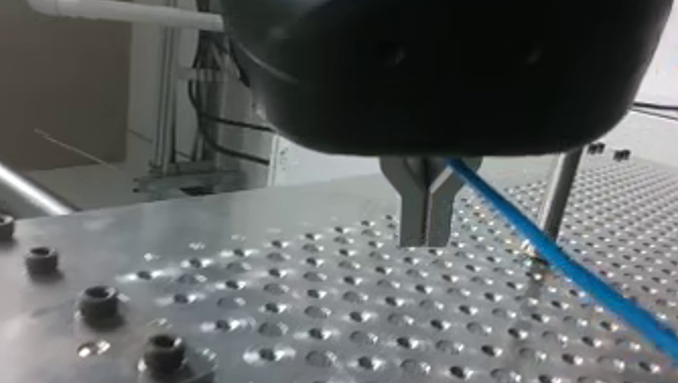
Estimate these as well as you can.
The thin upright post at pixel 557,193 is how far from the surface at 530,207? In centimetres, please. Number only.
10.4
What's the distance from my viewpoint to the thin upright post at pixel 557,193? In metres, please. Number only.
0.284
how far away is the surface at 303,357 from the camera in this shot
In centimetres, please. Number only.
17.5
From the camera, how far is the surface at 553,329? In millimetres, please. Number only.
220
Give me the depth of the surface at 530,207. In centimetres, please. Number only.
38.6
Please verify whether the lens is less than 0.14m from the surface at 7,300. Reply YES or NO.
NO.
